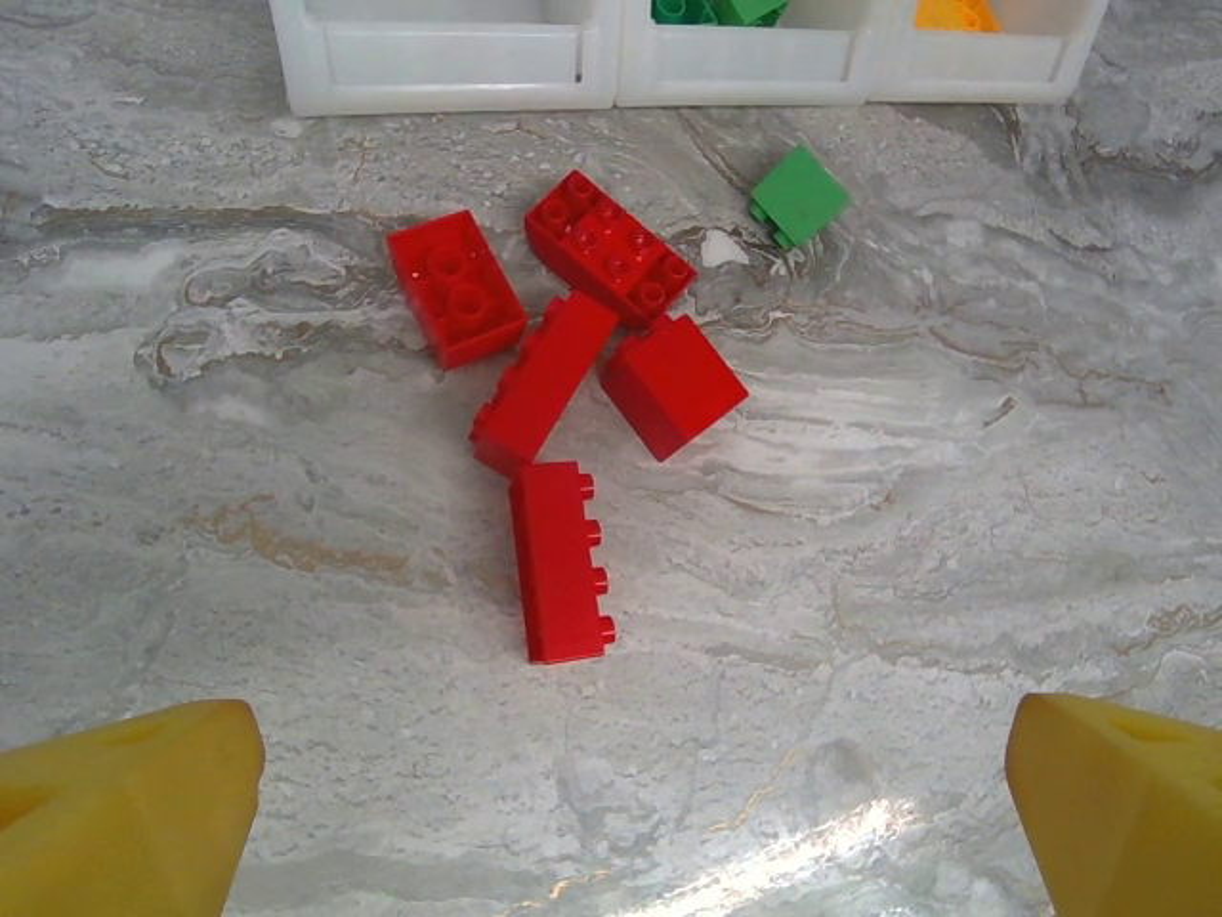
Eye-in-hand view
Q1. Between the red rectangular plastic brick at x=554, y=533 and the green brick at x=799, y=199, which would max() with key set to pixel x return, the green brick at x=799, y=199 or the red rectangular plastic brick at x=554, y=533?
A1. The green brick

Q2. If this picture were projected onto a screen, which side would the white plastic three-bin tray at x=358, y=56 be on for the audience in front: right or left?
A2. Left

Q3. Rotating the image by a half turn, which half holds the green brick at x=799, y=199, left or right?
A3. Left

